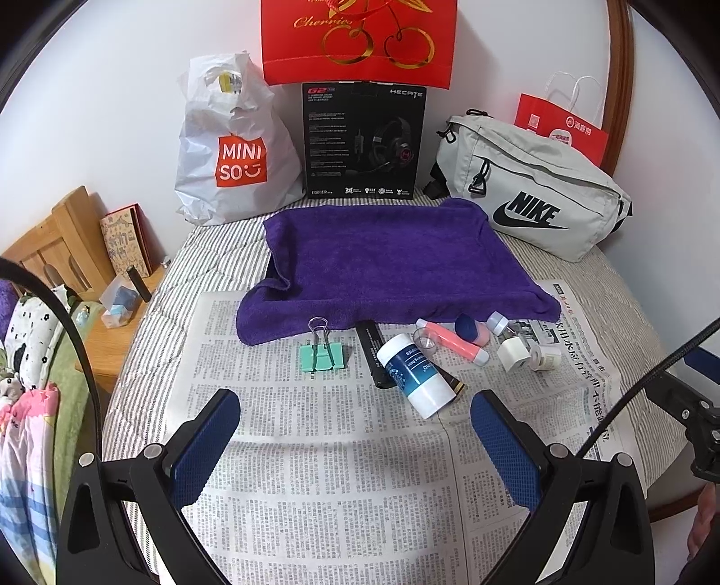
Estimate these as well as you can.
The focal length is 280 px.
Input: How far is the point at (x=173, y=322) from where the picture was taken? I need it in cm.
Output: 31
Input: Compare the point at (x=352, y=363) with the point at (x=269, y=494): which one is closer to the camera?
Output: point at (x=269, y=494)
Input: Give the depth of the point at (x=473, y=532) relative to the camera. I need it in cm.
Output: 16
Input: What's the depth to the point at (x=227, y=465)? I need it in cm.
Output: 20
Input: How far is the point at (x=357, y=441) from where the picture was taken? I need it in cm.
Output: 22
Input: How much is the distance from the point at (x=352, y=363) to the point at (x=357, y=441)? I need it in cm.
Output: 8
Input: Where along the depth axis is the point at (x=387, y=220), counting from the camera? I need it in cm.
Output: 42
